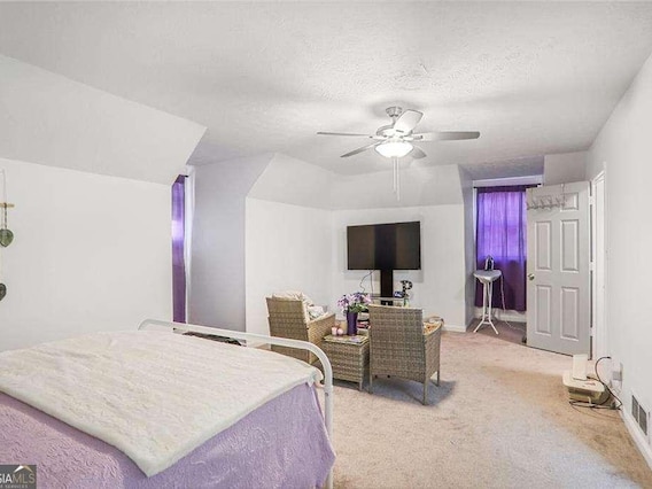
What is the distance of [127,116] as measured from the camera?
289 cm

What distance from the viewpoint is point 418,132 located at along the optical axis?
11.7ft

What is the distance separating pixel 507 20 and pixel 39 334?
147 inches

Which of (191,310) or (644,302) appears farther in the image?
(191,310)

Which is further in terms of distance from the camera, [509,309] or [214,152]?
[509,309]

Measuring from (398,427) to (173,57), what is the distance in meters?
2.84

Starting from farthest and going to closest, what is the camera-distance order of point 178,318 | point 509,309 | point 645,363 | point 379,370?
point 509,309 → point 178,318 → point 379,370 → point 645,363

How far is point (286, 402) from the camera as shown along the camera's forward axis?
5.19 feet

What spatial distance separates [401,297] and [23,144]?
485 centimetres

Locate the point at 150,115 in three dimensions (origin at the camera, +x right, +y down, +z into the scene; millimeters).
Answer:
(-1431, -1057, 2988)

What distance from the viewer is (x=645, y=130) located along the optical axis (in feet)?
7.25

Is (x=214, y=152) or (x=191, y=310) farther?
(x=191, y=310)

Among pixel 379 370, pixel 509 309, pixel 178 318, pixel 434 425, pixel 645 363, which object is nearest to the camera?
pixel 645 363

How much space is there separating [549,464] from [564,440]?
1.20 feet

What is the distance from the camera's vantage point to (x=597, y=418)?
268cm

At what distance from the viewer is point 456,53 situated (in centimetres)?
209

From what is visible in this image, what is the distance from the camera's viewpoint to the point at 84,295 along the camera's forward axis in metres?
3.11

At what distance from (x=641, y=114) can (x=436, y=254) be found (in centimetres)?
358

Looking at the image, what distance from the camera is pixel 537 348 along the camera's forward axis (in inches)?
176

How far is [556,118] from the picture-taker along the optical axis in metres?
3.23

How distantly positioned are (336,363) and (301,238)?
2.71m

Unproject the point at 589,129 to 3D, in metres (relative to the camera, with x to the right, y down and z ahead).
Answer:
(2.57, -1.12, 3.50)

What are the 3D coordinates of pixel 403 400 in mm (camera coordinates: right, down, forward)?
(657, 1316, 3056)
